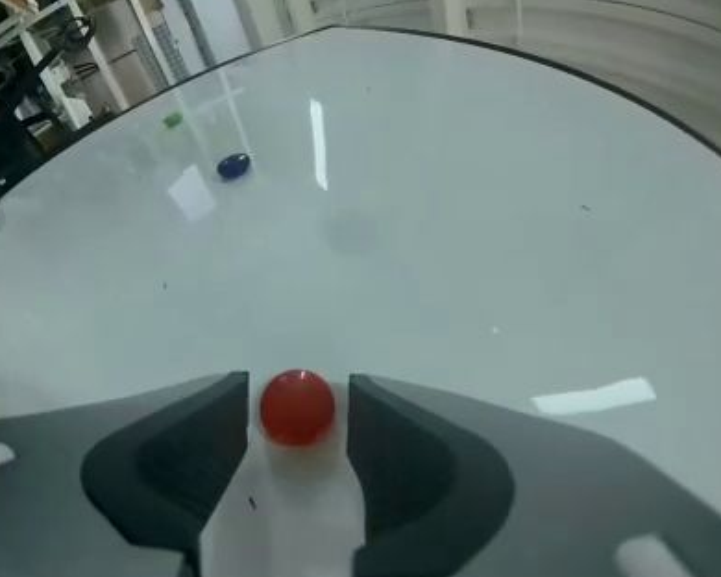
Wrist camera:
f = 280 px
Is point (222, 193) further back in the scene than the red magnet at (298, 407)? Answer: yes
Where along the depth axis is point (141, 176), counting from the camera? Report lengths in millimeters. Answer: roughly 215 mm
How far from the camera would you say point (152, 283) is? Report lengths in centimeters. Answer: roughly 14.6 cm
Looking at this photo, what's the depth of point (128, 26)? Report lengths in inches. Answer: roughly 56.4 in
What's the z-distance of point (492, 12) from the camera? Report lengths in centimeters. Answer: roughly 107.5 cm
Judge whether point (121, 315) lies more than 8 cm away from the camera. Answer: yes
